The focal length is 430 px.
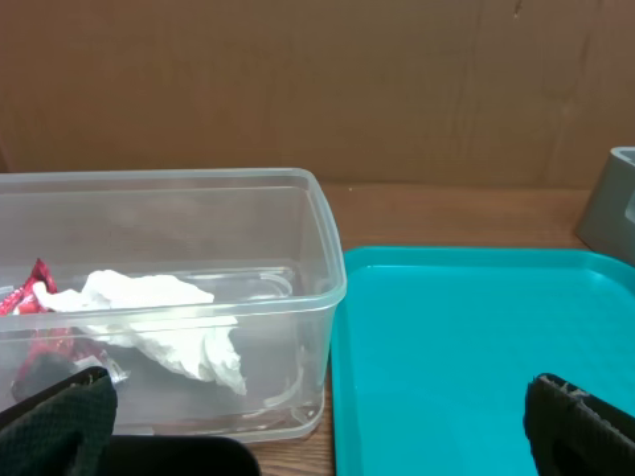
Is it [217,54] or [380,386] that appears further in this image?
[217,54]

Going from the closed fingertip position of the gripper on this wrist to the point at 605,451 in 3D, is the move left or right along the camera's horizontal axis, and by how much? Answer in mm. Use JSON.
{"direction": "right", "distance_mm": 47}

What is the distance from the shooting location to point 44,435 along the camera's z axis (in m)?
0.072

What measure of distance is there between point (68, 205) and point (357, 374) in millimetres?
274

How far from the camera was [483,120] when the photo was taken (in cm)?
57.9

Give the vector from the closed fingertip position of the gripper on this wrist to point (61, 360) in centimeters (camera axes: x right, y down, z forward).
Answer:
(-13.3, 2.9, 12.7)

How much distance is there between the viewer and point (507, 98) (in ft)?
1.848

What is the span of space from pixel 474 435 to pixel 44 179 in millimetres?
373

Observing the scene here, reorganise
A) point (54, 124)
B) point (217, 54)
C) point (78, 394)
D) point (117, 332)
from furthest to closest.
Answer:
1. point (54, 124)
2. point (217, 54)
3. point (117, 332)
4. point (78, 394)

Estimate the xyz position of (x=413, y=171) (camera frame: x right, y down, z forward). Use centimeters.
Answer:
(13.8, -9.6, 61.9)

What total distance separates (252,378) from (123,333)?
0.251 ft

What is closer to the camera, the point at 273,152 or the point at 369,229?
the point at 369,229

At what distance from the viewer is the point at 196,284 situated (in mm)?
397

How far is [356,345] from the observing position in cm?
33.5

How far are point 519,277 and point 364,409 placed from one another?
9.07 inches

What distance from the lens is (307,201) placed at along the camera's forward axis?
351 mm

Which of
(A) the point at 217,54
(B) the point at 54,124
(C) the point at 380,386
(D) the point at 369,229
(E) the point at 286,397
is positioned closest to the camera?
(E) the point at 286,397

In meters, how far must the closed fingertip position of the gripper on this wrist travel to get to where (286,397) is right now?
0.184

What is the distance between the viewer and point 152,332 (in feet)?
0.732

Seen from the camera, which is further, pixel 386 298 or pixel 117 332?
pixel 386 298

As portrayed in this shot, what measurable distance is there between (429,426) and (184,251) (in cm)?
26.1

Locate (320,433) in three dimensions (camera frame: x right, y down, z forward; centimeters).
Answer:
(0.2, 12.4, 27.1)

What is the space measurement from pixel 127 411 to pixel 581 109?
2.066 feet

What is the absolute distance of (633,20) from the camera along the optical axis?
51.3cm

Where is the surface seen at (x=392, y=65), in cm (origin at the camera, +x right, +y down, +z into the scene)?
(9.5, -22.0, 54.4)

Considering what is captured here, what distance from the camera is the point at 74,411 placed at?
0.265 ft

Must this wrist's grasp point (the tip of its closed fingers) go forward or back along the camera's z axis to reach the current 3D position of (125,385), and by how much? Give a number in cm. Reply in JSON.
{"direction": "forward", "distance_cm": 14.3}
